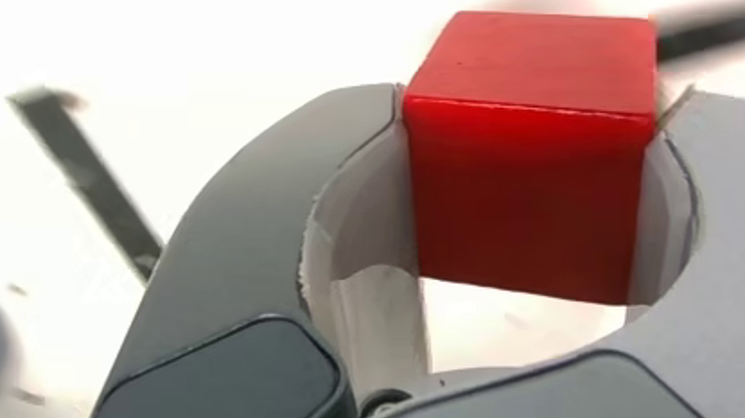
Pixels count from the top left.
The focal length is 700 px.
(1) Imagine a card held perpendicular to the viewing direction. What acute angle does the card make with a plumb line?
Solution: 53°
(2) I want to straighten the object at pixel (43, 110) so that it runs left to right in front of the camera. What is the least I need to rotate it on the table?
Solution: 68°
